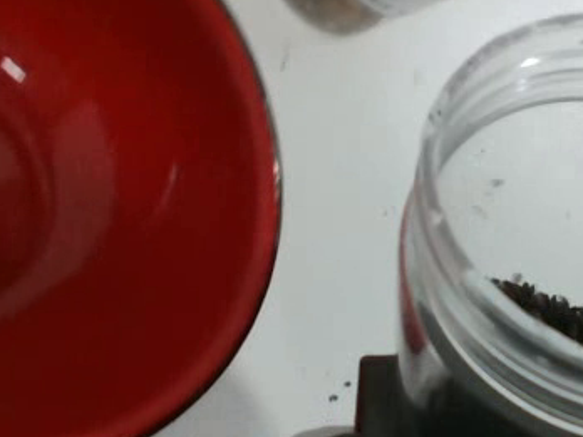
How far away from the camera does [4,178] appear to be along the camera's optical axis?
11.76 inches

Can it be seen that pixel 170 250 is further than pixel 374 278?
No

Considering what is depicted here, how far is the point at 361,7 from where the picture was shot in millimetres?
370

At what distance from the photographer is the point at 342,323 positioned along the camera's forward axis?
0.377 meters

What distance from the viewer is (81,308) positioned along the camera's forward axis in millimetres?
293

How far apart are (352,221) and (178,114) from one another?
11.0 centimetres

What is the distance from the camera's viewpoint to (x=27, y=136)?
30.2cm

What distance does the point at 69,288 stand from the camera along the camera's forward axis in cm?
29.9

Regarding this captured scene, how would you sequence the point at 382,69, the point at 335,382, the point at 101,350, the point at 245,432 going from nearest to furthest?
the point at 101,350
the point at 245,432
the point at 335,382
the point at 382,69

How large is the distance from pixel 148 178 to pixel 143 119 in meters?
0.017

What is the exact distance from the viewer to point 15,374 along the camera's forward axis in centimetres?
27.0

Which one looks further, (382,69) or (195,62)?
(382,69)

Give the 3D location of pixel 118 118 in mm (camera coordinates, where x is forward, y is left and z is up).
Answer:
(304, 50, 29)

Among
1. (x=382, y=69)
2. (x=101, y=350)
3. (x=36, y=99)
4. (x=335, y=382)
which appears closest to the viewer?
(x=101, y=350)

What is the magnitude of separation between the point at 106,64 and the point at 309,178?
103 millimetres

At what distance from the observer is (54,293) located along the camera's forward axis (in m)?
0.297

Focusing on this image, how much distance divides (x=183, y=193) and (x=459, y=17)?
0.654 feet

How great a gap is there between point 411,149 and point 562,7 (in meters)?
0.140

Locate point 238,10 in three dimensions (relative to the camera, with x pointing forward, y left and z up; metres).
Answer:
(0.370, 0.018, 0.074)

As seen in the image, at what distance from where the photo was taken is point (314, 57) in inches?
15.32

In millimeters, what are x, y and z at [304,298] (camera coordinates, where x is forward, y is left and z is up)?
(368, -4, -29)

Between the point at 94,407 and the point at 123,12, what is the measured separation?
0.109 m

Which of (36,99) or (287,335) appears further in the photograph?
(287,335)
